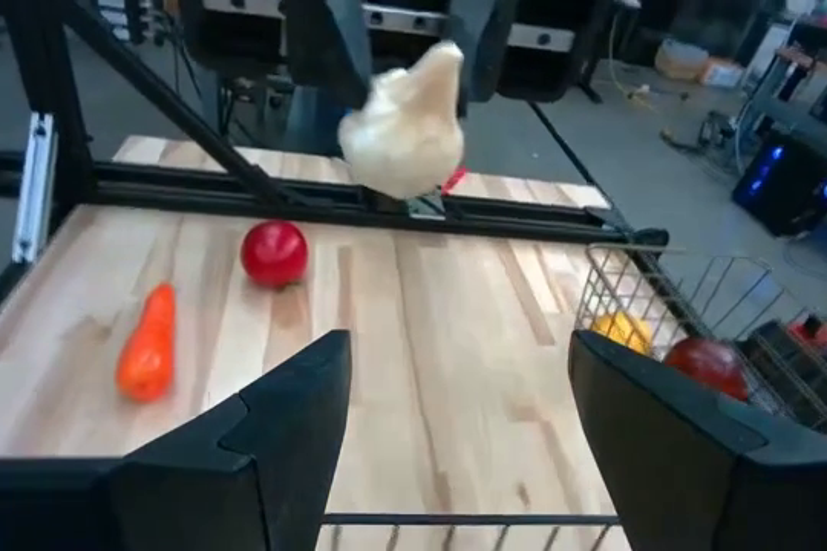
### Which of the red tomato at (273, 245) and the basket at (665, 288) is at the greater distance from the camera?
the basket

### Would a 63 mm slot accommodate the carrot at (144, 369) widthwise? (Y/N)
Y

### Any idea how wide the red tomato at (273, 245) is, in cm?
approximately 6.5 cm

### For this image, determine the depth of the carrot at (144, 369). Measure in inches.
approximately 15.1 in

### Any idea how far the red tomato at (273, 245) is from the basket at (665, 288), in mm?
approximately 499 mm

